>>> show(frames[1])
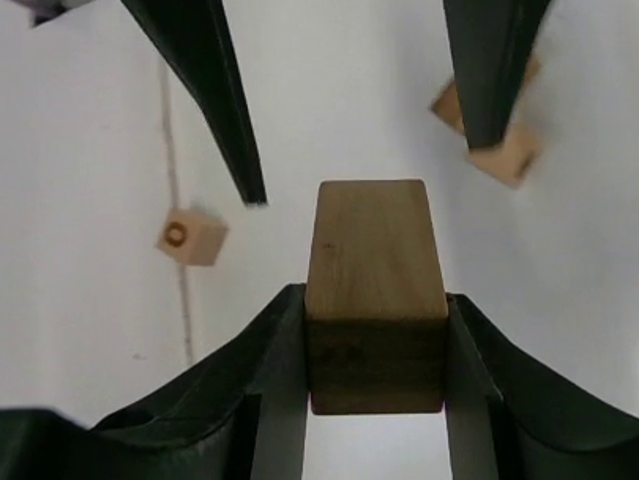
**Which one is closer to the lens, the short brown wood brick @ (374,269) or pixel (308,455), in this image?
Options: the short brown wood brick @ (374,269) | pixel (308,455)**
the short brown wood brick @ (374,269)

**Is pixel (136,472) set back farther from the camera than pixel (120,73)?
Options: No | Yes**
No

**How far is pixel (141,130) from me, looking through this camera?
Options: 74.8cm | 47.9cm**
47.9cm

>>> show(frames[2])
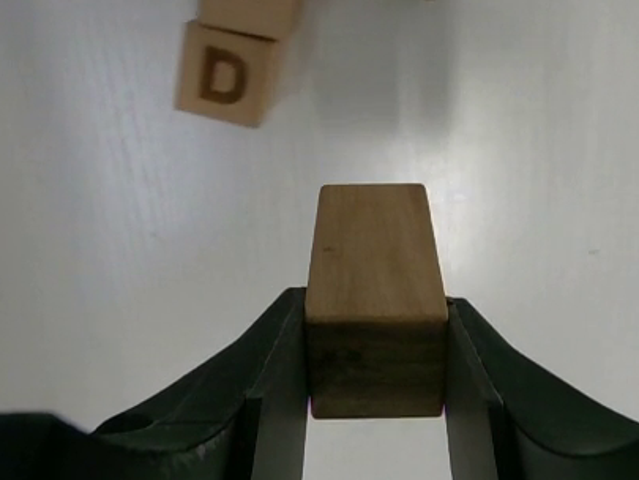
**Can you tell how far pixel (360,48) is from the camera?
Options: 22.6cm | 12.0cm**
22.6cm

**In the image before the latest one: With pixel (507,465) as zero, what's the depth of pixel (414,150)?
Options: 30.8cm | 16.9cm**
30.8cm

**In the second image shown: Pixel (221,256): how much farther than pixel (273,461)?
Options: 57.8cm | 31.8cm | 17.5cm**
17.5cm

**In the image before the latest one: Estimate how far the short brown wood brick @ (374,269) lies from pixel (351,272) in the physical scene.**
0.5cm

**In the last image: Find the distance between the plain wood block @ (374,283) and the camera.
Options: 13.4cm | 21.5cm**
13.4cm

